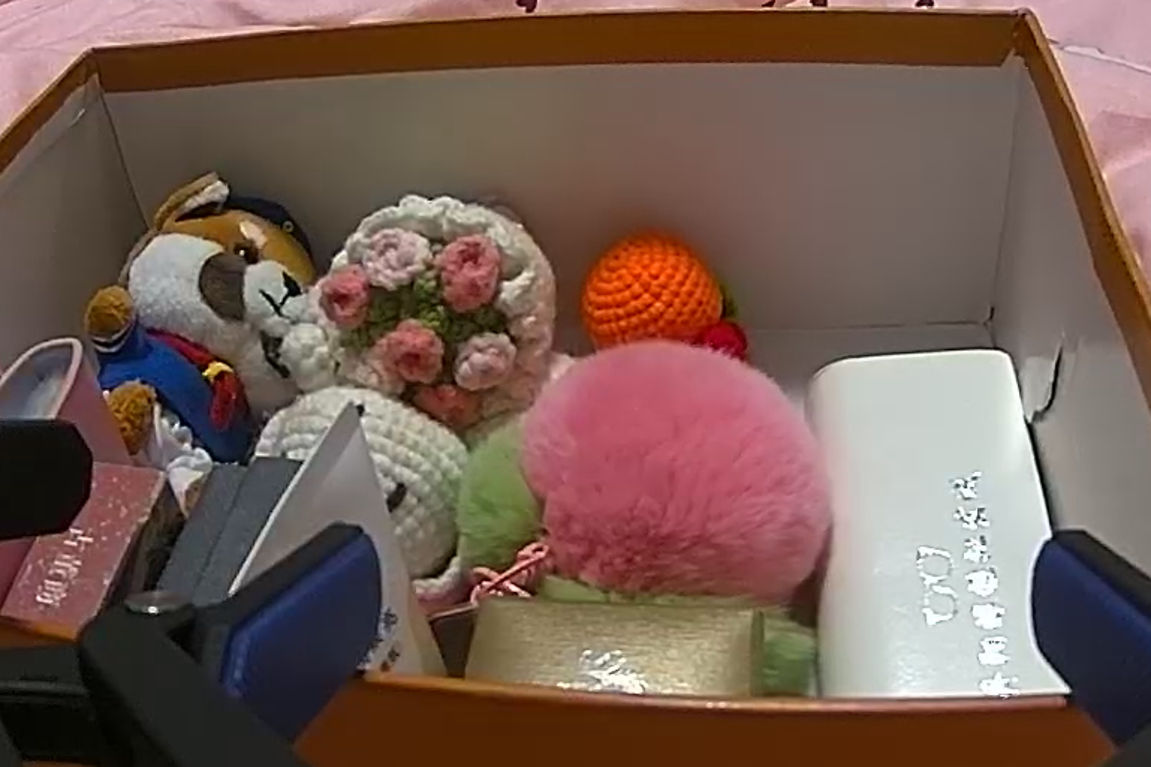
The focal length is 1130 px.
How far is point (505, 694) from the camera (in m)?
0.150
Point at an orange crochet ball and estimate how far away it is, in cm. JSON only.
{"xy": [651, 292], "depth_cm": 32.7}
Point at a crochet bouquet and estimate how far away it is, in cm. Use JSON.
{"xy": [437, 309], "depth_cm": 28.5}
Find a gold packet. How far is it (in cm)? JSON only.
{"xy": [632, 644], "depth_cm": 21.4}
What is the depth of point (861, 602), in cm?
25.5
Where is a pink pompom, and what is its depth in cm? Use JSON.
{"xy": [669, 471], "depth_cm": 24.9}
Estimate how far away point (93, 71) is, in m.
0.325
